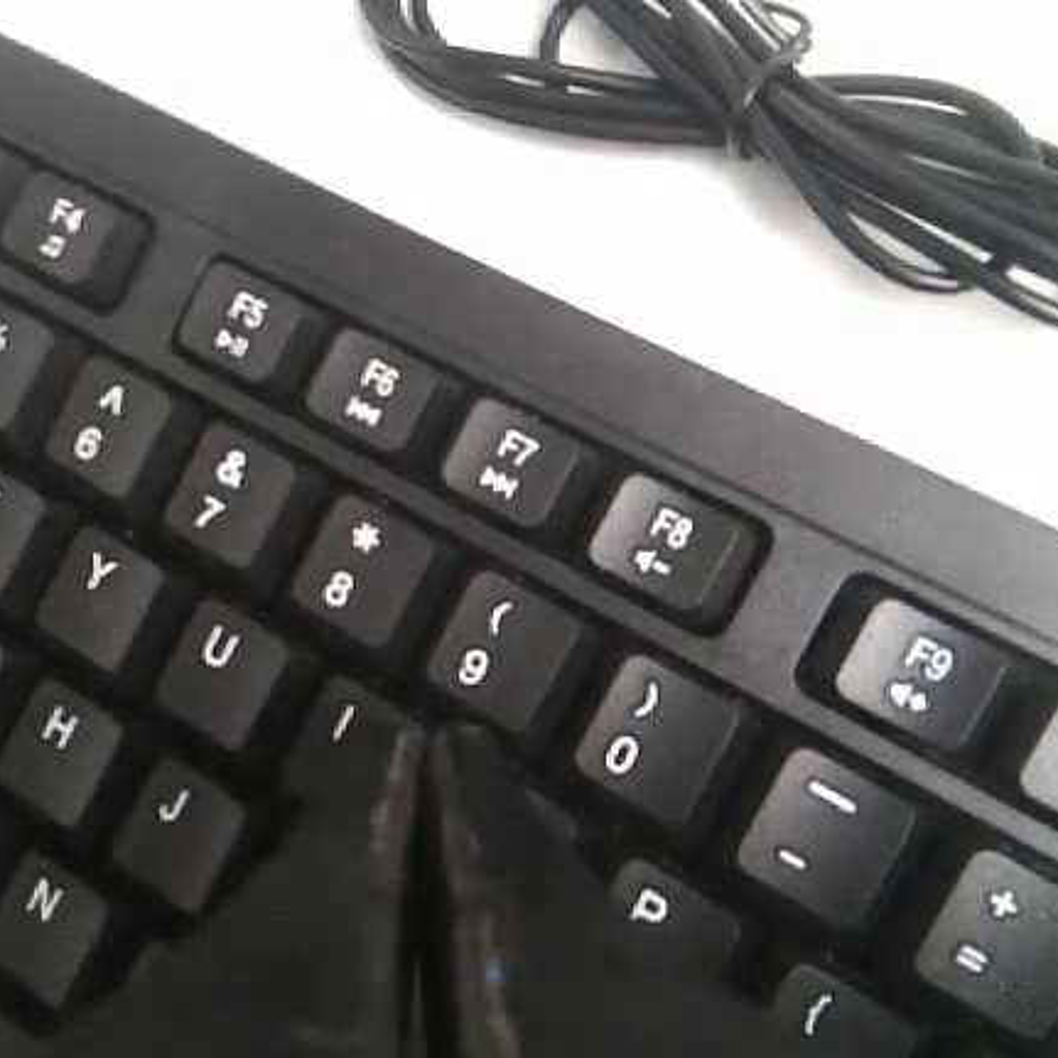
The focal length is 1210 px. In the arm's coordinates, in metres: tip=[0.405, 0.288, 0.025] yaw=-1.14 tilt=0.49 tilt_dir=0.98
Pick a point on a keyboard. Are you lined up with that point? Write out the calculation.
Keyboard: pixel (82, 467)
Spot straight below the gripper: (455, 848)
Offset right in the image: about -0.049 m
Offset up in the image: about 0.044 m
Image right, in the arm's axes = (cos(yaw), sin(yaw)) = (cos(-1.14), sin(-1.14)) = (0.418, -0.909)
Image up, in the arm's axes = (-sin(yaw), cos(yaw)) = (0.909, 0.418)
Move = offset right * image right + offset up * image up = -0.049 * (0.418, -0.909) + 0.044 * (0.909, 0.418) = (0.020, 0.063) m
Target = tip + move = (0.405, 0.288) + (0.020, 0.063) = (0.425, 0.351) m
Distance to move = sqrt(0.020^2 + 0.063^2) = 0.066 m
Lined up (within 0.02 m)? 0.066 >= 0.02, so no
